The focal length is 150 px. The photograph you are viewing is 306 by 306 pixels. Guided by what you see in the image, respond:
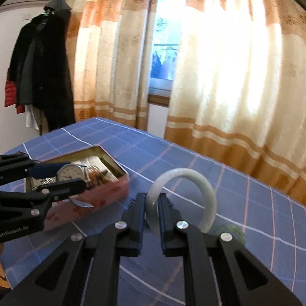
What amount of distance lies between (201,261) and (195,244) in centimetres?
1.2

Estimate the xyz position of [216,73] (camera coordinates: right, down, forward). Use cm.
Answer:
(30.0, -37.7, 56.0)

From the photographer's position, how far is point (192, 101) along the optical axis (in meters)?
0.737

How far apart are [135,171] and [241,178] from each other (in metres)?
0.305

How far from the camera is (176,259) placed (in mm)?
170

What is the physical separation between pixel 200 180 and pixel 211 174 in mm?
265

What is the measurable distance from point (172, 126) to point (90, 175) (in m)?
0.605

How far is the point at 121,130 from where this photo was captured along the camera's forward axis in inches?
21.18

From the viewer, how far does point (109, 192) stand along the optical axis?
0.238 m

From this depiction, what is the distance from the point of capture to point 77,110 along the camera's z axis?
3.501 feet

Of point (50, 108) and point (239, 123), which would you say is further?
point (50, 108)

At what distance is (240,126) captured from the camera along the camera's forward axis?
2.147 feet

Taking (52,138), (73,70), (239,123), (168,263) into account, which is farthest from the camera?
(73,70)

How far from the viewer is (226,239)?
6.1 cm

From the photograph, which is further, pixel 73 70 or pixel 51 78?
pixel 73 70

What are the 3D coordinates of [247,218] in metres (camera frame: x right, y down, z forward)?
(0.209, 0.140, 0.240)

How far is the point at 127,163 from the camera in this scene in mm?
370

